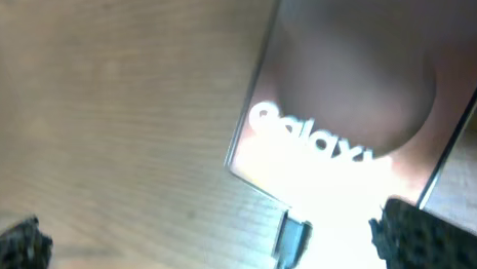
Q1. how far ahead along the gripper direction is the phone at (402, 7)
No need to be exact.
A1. 2 in

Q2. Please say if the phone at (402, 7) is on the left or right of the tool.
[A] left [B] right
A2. [B]

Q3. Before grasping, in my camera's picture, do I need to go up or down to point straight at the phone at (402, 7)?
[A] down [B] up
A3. [B]

